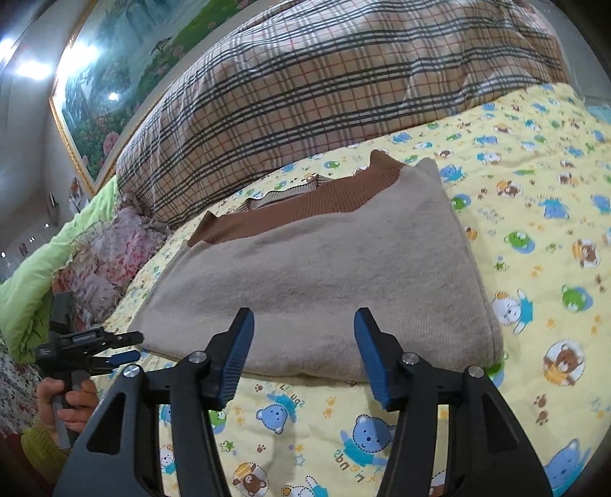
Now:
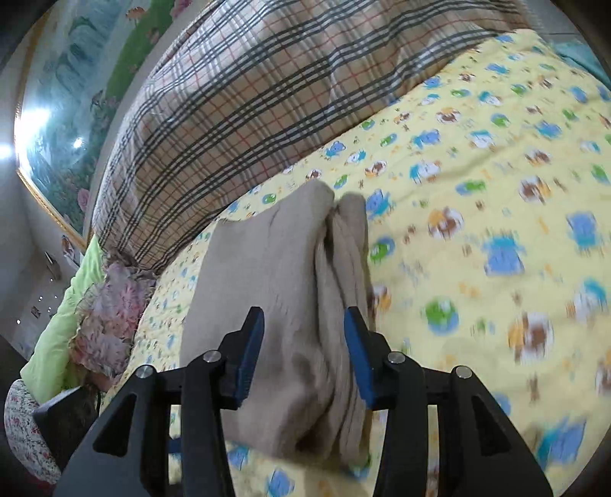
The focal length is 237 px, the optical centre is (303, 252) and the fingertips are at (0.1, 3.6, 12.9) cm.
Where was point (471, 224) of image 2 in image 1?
[528, 191]
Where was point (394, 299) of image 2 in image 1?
[479, 231]
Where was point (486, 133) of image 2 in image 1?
[532, 143]
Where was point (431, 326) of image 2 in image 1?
[515, 247]
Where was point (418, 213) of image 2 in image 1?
[487, 181]
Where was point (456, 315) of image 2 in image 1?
[531, 240]
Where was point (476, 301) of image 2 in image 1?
[543, 231]
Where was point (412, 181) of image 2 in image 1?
[480, 162]
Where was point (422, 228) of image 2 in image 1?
[492, 191]
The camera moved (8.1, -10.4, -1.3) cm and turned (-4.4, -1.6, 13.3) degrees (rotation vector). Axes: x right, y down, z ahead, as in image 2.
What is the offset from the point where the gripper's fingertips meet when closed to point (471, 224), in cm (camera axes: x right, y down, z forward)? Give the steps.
Same point in image 1: (528, 191)
Lens distortion: too large to triangulate
Depth ≈ 15.2 cm
Right of the camera ≈ 13.3 cm
Down from the camera ≈ -2.2 cm
From the fingertips = (right, down, depth) - fingertips = (13.3, -2.2, 15.2) - (0.1, 3.6, 12.9) = (13.2, -5.8, 2.3) cm
Would closing now pinch that exact spot? no
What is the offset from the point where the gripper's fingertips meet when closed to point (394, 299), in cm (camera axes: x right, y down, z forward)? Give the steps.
Same point in image 1: (479, 231)
Lens distortion: too large to triangulate
Depth ≈ 17.4 cm
Right of the camera ≈ 7.1 cm
Down from the camera ≈ 3.7 cm
From the fingertips = (right, down, depth) - fingertips = (7.1, 3.7, 17.4) - (0.1, 3.6, 12.9) = (7.0, 0.1, 4.5) cm
Would closing now pinch that exact spot? no
